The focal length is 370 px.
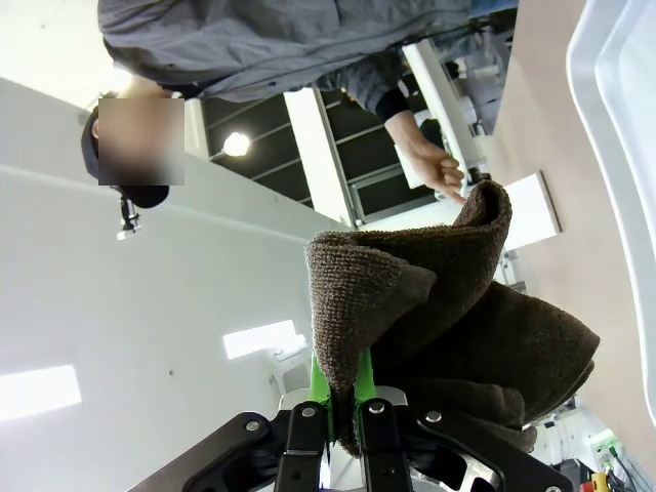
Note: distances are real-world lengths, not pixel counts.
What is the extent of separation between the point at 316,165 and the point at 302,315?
345.1 centimetres

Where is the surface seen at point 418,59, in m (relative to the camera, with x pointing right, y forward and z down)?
(0.515, 1.868, -1.088)

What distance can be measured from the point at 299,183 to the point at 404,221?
1.961 metres

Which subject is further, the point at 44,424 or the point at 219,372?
the point at 219,372

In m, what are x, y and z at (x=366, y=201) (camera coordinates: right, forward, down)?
(0.710, 6.691, -0.943)

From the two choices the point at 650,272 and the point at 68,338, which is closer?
the point at 650,272

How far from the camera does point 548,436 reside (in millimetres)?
696

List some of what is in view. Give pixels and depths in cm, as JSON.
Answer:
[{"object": "cloth", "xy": [441, 308], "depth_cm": 13.0}]

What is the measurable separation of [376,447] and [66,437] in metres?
1.813

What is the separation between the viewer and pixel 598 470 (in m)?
0.632

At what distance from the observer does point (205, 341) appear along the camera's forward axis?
2322 mm

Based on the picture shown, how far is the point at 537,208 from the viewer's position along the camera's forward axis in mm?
558

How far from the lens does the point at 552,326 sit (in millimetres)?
137

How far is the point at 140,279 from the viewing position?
197.2cm

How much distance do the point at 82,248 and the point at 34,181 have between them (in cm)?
43.9

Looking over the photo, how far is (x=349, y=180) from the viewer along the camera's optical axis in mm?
6692

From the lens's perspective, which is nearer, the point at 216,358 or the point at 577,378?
the point at 577,378

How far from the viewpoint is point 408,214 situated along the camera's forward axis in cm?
644.4
